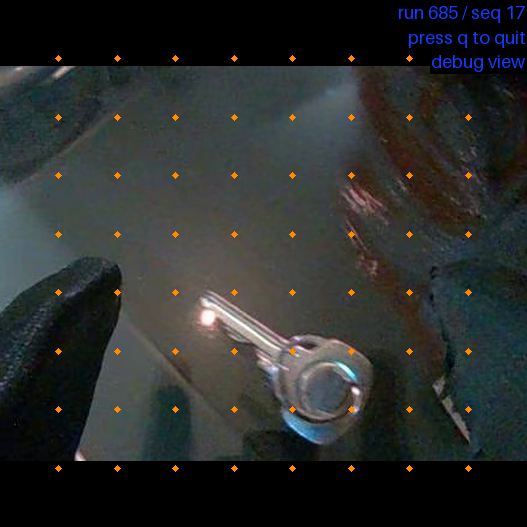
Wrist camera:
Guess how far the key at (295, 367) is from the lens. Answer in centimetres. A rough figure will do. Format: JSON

{"answer_cm": 13}

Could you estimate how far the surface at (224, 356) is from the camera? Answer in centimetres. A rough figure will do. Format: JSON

{"answer_cm": 15}

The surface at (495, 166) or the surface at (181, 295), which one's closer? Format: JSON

{"answer": "surface at (181, 295)"}

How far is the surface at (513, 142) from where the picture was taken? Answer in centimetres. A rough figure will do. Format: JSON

{"answer_cm": 18}

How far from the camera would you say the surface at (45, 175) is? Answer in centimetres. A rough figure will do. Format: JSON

{"answer_cm": 18}

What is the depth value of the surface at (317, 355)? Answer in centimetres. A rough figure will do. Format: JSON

{"answer_cm": 13}

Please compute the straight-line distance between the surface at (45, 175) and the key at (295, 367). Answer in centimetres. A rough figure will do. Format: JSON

{"answer_cm": 12}

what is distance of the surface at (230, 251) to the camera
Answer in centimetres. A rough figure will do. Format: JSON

{"answer_cm": 16}

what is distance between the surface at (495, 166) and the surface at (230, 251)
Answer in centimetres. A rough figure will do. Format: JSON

{"answer_cm": 10}

